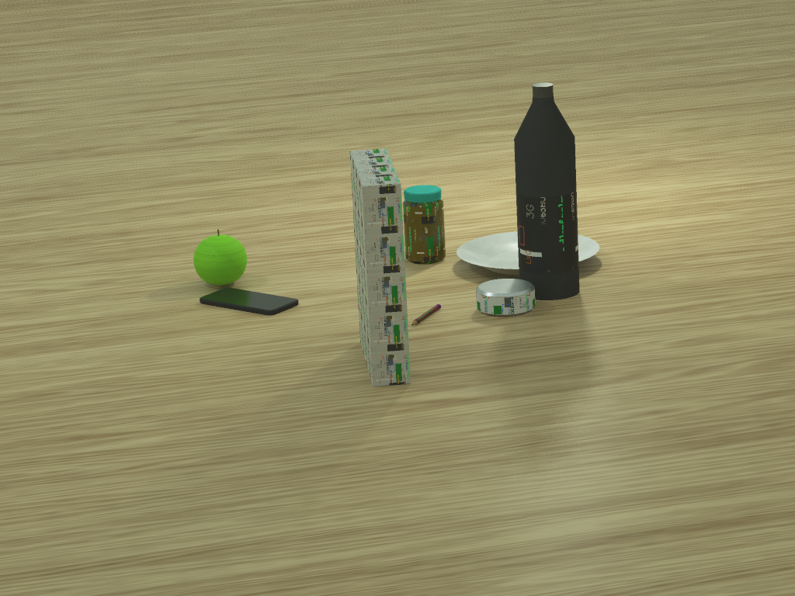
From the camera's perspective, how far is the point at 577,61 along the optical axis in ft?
18.397

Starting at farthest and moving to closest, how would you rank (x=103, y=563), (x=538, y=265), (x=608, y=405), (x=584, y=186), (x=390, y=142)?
1. (x=390, y=142)
2. (x=584, y=186)
3. (x=538, y=265)
4. (x=608, y=405)
5. (x=103, y=563)

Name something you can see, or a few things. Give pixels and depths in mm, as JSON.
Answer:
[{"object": "bottle", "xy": [546, 199], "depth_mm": 3917}, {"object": "jar", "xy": [424, 224], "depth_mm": 4154}]

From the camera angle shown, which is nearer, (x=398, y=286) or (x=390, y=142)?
(x=398, y=286)

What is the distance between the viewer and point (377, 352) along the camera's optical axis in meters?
3.599

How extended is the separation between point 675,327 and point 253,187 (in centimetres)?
113.1

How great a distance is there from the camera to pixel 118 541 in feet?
10.217

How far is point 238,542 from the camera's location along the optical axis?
309.3 cm

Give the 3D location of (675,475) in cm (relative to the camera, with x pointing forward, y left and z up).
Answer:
(323.3, -33.1, -21.1)

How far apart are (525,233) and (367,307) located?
0.426 m

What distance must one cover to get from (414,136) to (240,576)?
212.1 cm

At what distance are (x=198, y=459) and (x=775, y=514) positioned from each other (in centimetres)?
73.2

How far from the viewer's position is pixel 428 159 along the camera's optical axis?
15.881 feet

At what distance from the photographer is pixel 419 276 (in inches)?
161.95

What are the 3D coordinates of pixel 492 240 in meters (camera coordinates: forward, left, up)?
(4.226, -0.148, 0.089)

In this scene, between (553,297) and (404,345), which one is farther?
(553,297)

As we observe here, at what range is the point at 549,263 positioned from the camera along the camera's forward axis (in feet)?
12.938

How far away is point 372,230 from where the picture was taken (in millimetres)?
3552
